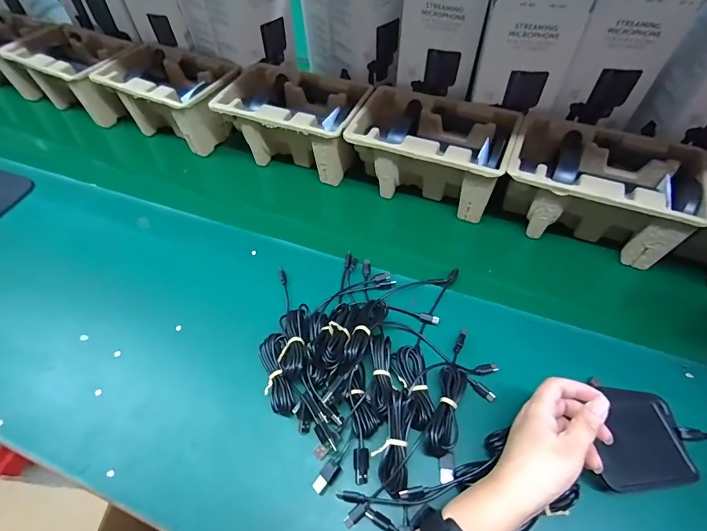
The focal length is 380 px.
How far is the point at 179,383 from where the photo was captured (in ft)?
1.450

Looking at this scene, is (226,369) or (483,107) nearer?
(226,369)

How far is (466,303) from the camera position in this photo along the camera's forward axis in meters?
0.474

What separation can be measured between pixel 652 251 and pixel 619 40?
0.896ft

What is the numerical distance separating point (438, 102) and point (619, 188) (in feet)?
0.900

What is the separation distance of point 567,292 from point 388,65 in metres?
0.488

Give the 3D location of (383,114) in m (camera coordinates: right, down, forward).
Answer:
(0.049, -0.245, 0.626)

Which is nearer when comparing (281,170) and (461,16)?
(461,16)

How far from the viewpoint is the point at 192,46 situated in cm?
71.9

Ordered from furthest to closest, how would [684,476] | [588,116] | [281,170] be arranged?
1. [281,170]
2. [588,116]
3. [684,476]

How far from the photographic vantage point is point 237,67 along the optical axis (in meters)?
0.667

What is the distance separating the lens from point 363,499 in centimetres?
35.5

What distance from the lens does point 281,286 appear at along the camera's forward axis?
0.509 m

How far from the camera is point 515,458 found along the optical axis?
11.75 inches

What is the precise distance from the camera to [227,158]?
706 millimetres

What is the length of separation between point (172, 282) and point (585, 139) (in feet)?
1.937

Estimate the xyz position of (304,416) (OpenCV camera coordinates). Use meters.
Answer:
(-0.051, 0.156, 0.398)

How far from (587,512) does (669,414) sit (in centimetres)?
14.0

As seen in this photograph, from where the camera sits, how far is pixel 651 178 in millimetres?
499

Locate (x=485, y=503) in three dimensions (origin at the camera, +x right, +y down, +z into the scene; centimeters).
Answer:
(9.9, 17.8, 28.8)

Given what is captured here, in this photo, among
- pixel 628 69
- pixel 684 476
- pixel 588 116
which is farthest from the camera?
pixel 588 116

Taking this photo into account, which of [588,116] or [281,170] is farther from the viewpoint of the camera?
[281,170]

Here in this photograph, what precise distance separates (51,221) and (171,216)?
183mm
